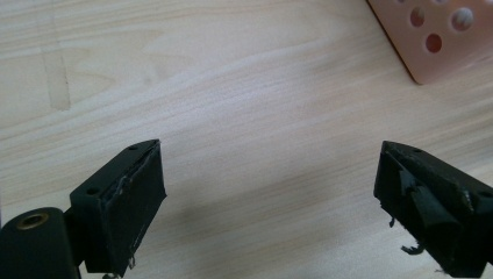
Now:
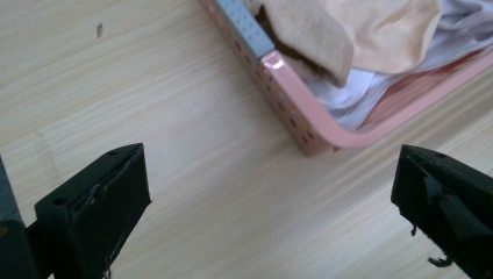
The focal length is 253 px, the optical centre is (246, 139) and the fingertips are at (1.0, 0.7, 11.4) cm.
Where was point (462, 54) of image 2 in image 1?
out of view
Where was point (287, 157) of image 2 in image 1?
[385, 79]
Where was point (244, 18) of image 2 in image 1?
out of view
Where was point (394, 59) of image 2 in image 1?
out of view
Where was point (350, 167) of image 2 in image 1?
[476, 113]
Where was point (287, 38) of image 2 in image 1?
out of view
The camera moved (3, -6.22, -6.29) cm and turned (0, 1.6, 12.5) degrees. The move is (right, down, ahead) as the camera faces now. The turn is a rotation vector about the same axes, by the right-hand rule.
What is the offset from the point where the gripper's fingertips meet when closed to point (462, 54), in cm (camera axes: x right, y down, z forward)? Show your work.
Match in image 1: out of view, so can't triangulate
Depth ≈ 20.5 cm
Right of the camera = (x − centre x) × depth / focal length = (462 − 246) × 20.5 / 253 = 17.5 cm
Down from the camera = (y − centre y) × depth / focal length = (54 − 139) × 20.5 / 253 = -6.9 cm
From the fingertips = (right, down, depth) − fingertips = (17.5, -6.9, 20.5) − (1.0, 0.7, 11.4) = (16.5, -7.6, 9.1) cm
If I closed now, would that point be between the fingertips? no
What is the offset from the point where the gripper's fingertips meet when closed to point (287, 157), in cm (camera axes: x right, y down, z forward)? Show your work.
Match in image 1: (385, 79)
Lens distortion: small
Without the rotation = (385, 79) rotated by (0, -1.6, -12.5) degrees = (360, 52)
Parallax in y = 52 − 157 = -105 px
Pixels from centre = 52 − 139 = -87 px
Depth = (focal length × move down − pixels from centre × move ahead) / parallax = (253 × (-6.22) − (-87) × (-6.29)) / (-105) = (-1573.66 − 547.23) / (-105) = -2120.89 / (-105) = 20.2 cm
Right of the camera = (x − centre x) × depth / focal length = (287 − 246) × 20.2 / 253 = 3.3 cm
Down from the camera = (y − centre y) × depth / focal length = (157 − 139) × 20.2 / 253 = 1.4 cm
From the fingertips = (right, down, depth) − fingertips = (3.3, 1.4, 20.2) − (1.0, 0.7, 11.4) = (2.3, 0.7, 8.8) cm
If I closed now, would that point be between the fingertips? no
